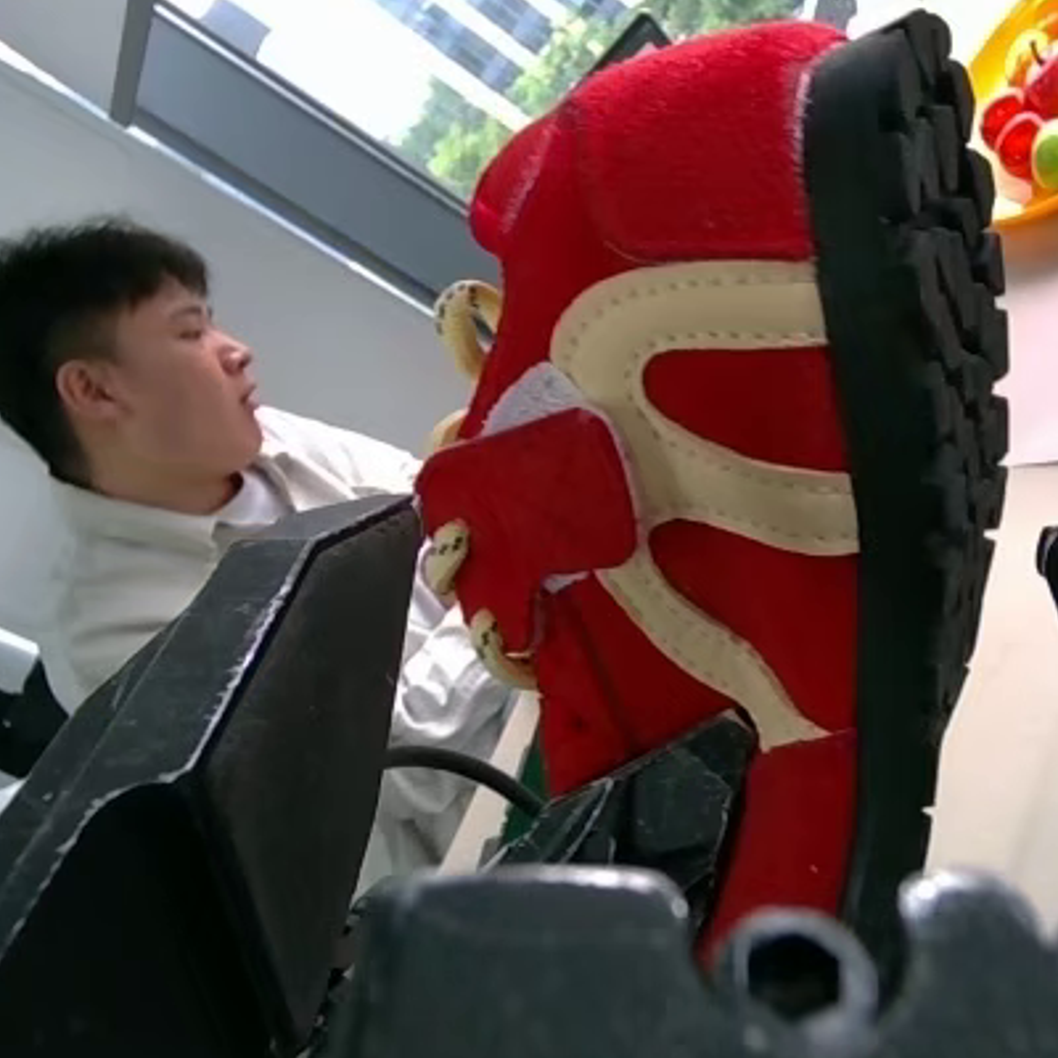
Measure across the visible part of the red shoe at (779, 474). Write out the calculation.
Real span ≈ 7.9 cm
Endpoints: (433, 457), (1001, 485)
Apparent span = sqrt((1001 - 433)^2 + (485 - 457)^2) = 569 px
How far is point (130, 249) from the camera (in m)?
0.847
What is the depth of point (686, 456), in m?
0.130
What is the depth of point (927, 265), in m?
0.108
